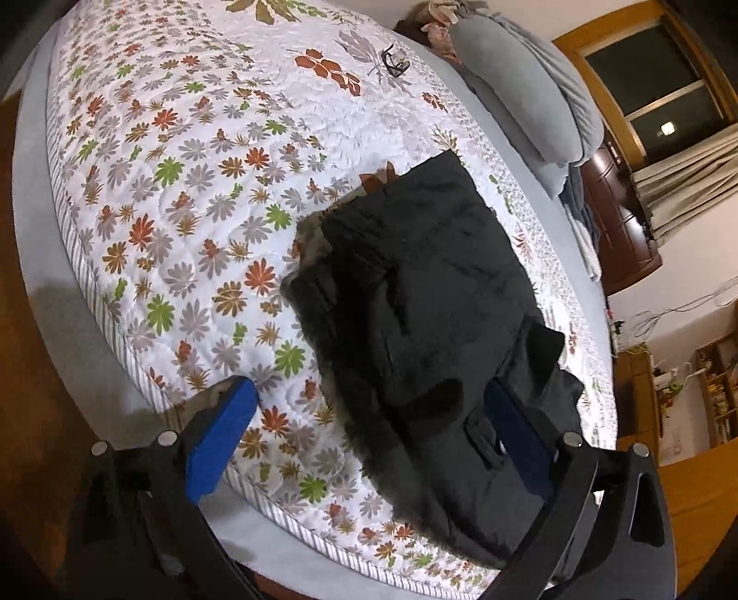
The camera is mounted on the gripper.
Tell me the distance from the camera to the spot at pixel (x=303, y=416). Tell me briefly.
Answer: It's 10.8 centimeters away.
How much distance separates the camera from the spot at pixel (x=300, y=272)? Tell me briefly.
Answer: It's roughly 12.1 centimeters from the lens.
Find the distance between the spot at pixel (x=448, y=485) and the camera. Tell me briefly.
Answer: Approximately 10.8 centimeters.
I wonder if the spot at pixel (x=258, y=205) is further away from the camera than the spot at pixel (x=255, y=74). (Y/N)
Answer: N
